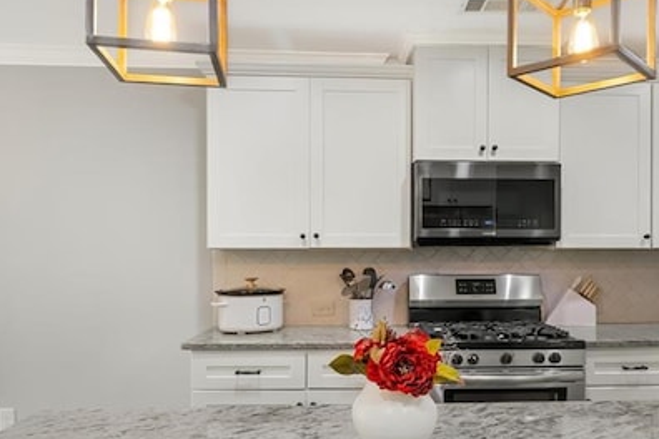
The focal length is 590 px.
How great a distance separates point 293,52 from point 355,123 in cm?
63

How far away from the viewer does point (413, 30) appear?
3.15 meters

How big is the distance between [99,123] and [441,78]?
2.02 m

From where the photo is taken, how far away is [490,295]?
11.3 feet

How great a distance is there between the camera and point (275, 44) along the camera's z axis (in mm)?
3397

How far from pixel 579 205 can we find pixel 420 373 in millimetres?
2338

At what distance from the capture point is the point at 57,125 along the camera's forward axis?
361 cm

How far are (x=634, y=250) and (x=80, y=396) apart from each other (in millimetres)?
3444

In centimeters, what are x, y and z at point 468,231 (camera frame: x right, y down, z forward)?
(75, 7, 314)

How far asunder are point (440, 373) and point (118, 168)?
2.82 m

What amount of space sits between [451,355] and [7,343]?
102 inches

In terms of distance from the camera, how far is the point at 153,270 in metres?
3.58

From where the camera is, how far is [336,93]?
10.7ft

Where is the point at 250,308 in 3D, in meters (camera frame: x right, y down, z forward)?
(-0.42, 0.48, 3.16)

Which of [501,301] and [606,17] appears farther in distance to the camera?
[501,301]

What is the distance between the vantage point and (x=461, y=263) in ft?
11.5

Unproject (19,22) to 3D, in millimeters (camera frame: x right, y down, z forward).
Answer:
(-1570, -998, 3165)

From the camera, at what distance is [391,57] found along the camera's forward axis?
3.54m

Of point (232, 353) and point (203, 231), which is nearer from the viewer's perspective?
point (232, 353)

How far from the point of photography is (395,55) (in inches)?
138

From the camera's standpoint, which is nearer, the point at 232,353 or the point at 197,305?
the point at 232,353
